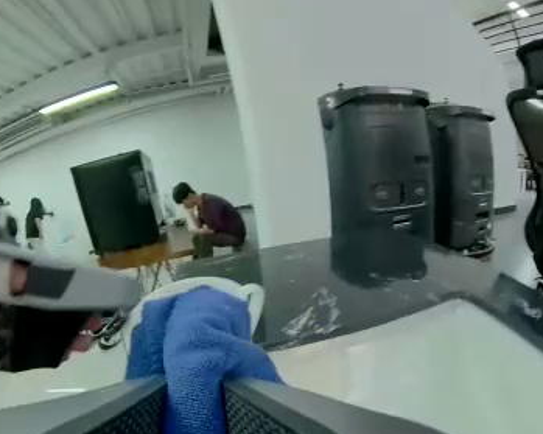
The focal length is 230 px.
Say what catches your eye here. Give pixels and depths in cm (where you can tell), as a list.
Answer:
- cloth [185,369]: 7.8 cm
- mug [240,293]

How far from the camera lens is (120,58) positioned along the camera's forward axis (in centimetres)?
231.2

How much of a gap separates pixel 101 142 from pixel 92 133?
0.797 feet

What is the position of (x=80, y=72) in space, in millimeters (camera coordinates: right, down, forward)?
(-2199, -1989, 2170)

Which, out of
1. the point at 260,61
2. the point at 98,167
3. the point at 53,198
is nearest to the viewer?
the point at 260,61

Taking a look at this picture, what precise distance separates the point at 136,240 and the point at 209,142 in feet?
10.101

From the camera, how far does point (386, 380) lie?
0.180 m

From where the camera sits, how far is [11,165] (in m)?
2.586

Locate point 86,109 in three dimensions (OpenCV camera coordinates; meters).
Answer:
(-2.903, -1.983, 3.065)

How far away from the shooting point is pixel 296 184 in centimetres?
85.8

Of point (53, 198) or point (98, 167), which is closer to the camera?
point (98, 167)

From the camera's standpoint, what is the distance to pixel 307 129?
2.778ft

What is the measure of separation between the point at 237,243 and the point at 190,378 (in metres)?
2.260

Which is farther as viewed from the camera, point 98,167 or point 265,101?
point 98,167

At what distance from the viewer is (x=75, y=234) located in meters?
3.153

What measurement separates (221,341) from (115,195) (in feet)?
3.937

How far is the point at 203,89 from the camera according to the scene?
360.8cm

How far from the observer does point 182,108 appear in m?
3.634
